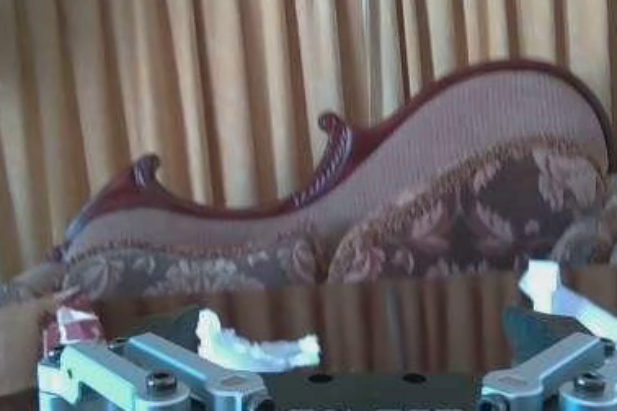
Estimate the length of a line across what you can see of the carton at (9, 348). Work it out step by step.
Physical span ≈ 7.0 cm
Opposite edges: (1, 306), (18, 392)
Span in pixels = √((18 − 1)² + (392 − 306)²) = 88 px
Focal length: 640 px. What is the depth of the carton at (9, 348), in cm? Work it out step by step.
Distance from the camera = focal length × physical span / span in pixels = 640 × 7.0 / 88 = 50.9 cm
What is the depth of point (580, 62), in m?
2.35
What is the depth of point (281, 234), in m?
1.78
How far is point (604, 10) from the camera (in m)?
2.33
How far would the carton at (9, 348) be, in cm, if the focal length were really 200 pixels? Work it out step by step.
Distance from the camera = focal length × physical span / span in pixels = 200 × 7.0 / 88 = 15.9 cm
